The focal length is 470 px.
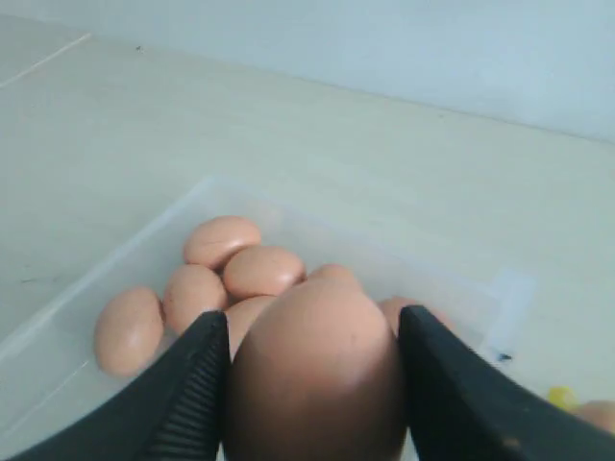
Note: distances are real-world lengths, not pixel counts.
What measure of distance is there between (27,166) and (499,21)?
19.10 inches

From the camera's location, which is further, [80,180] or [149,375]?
[80,180]

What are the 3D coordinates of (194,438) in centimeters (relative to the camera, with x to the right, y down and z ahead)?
(-2.1, 4.2, 8.9)

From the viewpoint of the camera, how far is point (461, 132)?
1.505 feet

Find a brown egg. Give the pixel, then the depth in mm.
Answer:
(312, 394), 91 mm

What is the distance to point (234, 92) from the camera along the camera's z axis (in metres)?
0.562

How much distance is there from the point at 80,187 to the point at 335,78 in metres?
0.292

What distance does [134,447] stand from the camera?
64mm

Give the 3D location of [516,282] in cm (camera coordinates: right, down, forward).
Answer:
(14.8, 5.0, 33.6)

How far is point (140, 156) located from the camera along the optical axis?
49.9 centimetres

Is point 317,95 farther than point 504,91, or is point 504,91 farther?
point 317,95

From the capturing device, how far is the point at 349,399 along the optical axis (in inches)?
3.59

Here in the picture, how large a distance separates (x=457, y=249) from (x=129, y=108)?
41.4cm

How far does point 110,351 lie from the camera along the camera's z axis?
29.4 cm

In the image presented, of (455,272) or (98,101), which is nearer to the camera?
(455,272)

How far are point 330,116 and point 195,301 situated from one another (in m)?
0.272

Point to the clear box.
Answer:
(97, 279)

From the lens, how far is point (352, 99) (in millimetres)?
521

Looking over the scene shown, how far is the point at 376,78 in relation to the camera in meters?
0.501
